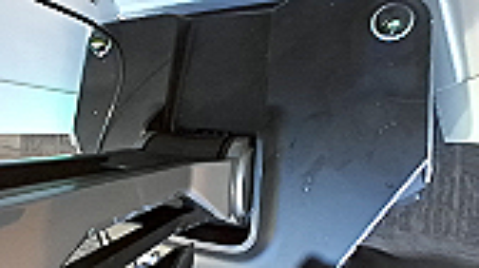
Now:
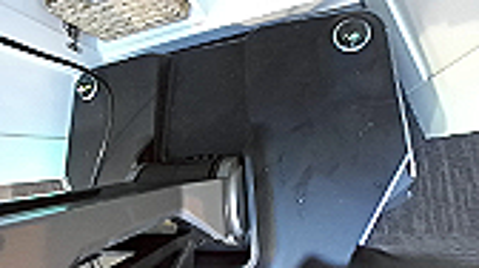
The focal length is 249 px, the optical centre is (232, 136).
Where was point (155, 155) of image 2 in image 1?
[165, 123]
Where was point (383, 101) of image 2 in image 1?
[412, 100]
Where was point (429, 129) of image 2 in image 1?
[450, 133]
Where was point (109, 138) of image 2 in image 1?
[118, 100]
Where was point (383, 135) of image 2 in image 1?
[404, 136]
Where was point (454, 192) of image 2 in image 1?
[460, 198]
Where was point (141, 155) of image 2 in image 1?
[149, 123]
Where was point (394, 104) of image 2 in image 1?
[423, 104]
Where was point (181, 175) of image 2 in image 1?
[190, 149]
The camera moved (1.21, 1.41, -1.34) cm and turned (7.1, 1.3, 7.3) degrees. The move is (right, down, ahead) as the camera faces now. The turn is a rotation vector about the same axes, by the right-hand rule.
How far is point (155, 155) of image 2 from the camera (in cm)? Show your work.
Match in image 1: (165, 123)
Lens distortion: small
With the camera's turn undone = (165, 123) rotated by (-7.1, -1.3, -7.3) degrees = (160, 163)
Parallax in y = 163 − 155 = 8 px, too small to triangulate
Depth by eye ≈ 47.2 cm
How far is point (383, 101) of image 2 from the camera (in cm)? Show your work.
Match in image 1: (412, 100)
Lens distortion: small
With the camera's turn undone = (412, 100) rotated by (-7.1, -1.3, -7.3) degrees = (397, 110)
Parallax in x = 397 − 383 = 14 px
Pixels from centre = 397 − 232 = 165 px
Depth = (focal length × move right − pixels from centre × move ahead) ÷ parallax = (249 × 1.21 − 165 × (-1.34)) ÷ 14 = (301.29 − (-221.1)) ÷ 14 = 522.39 ÷ 14 = 37.3 cm
